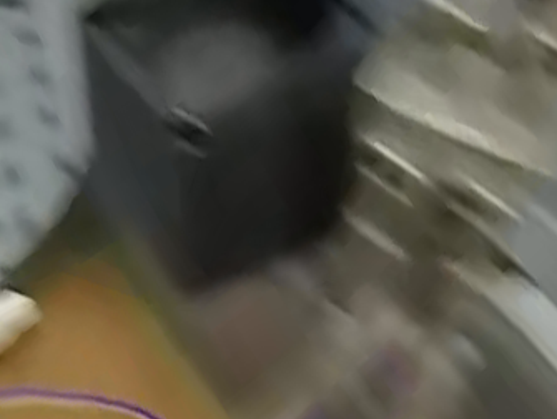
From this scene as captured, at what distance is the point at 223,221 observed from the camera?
9.44 inches

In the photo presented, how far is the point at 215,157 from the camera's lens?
0.757ft

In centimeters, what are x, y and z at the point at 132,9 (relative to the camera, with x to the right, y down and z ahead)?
(-3.5, -4.8, 26.5)

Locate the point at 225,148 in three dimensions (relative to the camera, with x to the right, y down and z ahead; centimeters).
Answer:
(-1.1, -1.3, 23.0)

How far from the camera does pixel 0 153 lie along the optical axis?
20.74 inches

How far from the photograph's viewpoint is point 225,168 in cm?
23.4

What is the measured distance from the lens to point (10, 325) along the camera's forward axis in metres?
0.39

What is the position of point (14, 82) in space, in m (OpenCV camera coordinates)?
(-0.133, -0.064, 0.552)

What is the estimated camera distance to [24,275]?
39.3cm

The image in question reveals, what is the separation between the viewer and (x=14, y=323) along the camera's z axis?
0.39 meters

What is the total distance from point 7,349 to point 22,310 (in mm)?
15

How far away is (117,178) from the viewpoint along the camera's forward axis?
379 millimetres

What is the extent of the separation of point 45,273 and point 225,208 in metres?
0.17

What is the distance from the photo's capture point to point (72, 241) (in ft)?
1.28

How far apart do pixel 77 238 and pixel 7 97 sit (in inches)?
7.28
